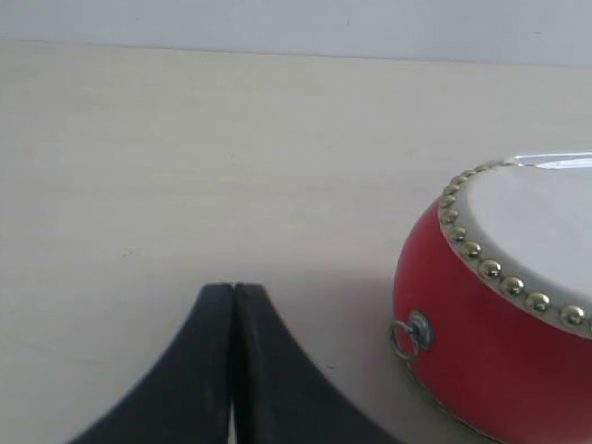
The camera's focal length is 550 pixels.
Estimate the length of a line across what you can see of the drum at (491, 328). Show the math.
Physical size ≈ 14.0 cm
Endpoints: (491, 162), (491, 438)
Size in the image = 438 - 162 = 276 px
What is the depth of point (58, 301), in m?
0.333
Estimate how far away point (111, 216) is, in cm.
40.1
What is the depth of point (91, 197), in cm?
41.7
